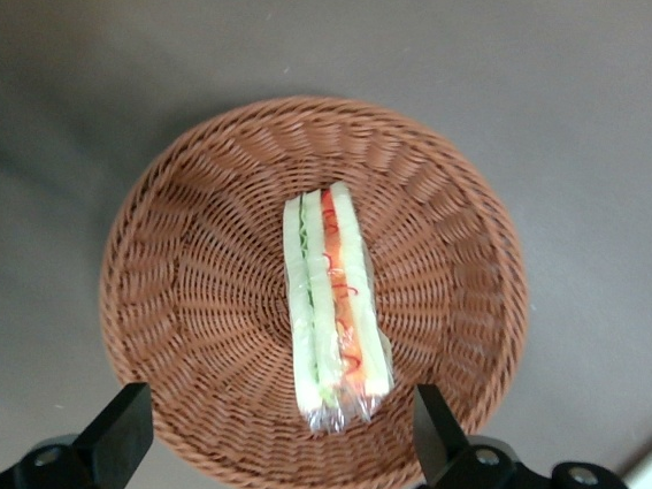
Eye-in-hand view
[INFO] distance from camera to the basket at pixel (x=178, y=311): 35.3 cm
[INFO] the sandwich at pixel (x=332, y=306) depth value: 25.6 cm
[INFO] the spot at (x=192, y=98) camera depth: 33.1 cm
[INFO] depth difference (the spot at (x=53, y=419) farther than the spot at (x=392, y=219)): 5.1 cm
